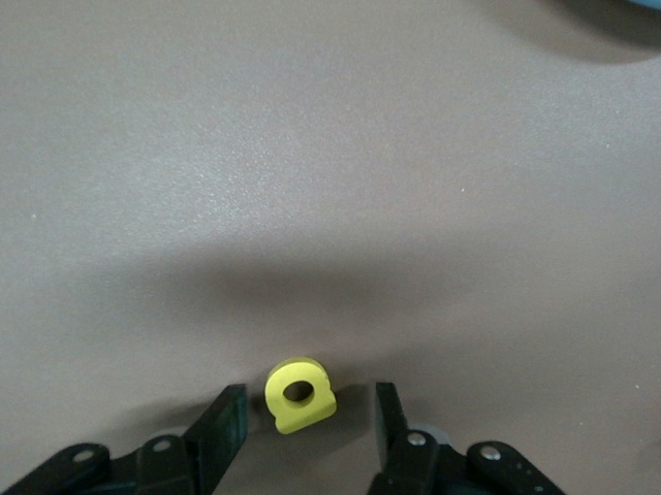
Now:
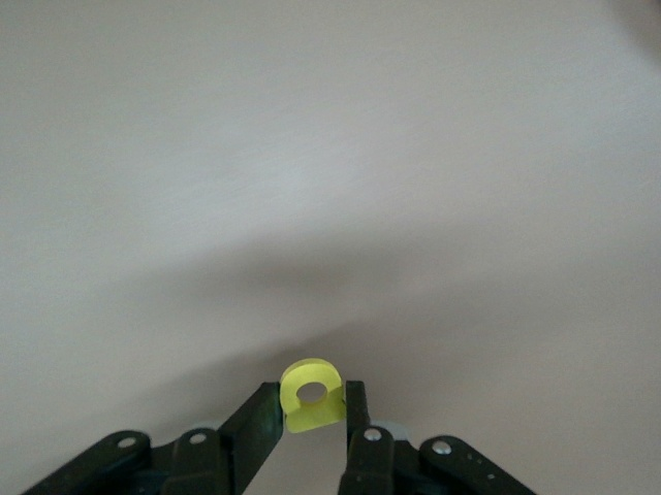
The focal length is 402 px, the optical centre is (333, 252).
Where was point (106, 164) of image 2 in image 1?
out of view
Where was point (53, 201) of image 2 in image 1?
out of view
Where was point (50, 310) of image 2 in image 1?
out of view
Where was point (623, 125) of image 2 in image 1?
[441, 97]
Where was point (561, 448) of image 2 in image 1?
out of view
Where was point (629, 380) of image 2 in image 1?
hidden
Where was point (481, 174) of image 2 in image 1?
[207, 156]
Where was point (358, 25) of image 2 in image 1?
out of view
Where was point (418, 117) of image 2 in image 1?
[98, 58]
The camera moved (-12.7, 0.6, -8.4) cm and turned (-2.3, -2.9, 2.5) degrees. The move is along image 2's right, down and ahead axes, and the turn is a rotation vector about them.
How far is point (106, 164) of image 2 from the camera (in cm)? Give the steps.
In image 1: out of view, so can't triangulate
Depth by eye ≈ 20.9 cm
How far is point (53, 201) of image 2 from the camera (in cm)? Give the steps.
In image 1: out of view, so can't triangulate
Depth by eye ≈ 20.7 cm
